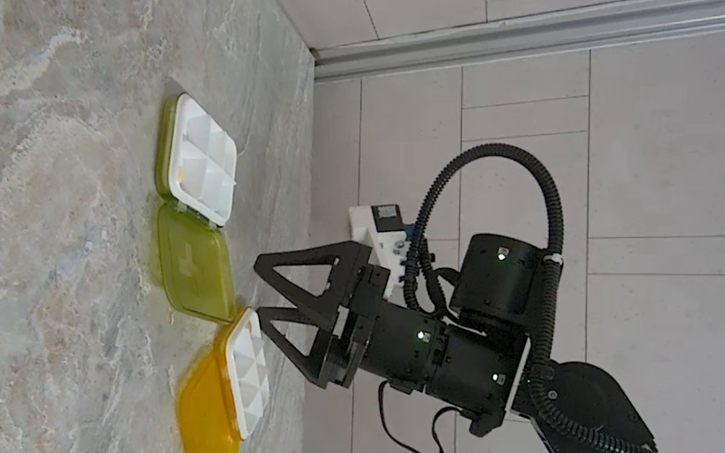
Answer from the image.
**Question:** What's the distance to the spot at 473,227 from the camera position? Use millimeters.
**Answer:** Roughly 750 millimeters from the viewpoint.

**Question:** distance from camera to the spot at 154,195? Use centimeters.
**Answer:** The spot at 154,195 sits about 36.3 centimeters away.

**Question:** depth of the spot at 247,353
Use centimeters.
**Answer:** Its depth is about 48.6 centimeters.

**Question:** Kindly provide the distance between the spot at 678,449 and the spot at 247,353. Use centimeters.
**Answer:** Looks like 46.7 centimeters.

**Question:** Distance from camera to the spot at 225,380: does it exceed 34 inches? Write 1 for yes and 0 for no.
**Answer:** 0

